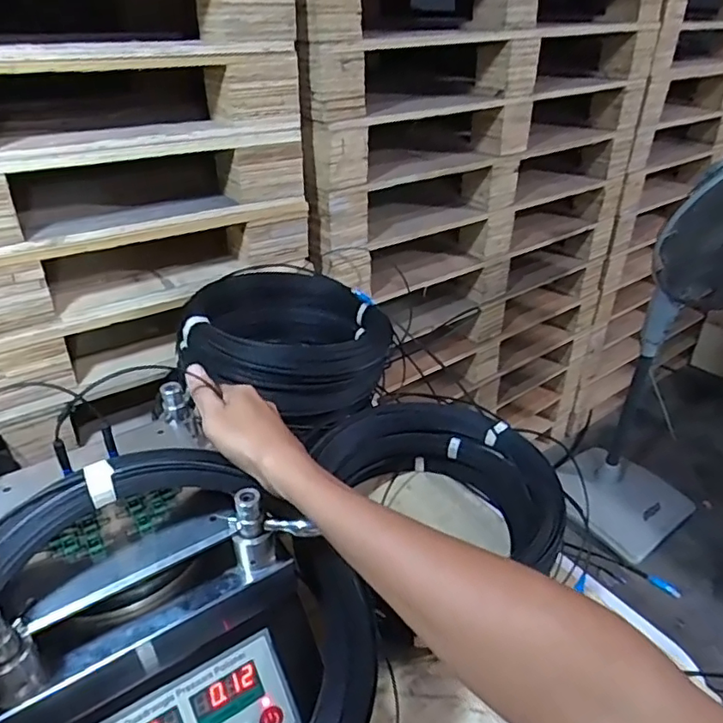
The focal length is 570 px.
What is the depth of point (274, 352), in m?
0.837
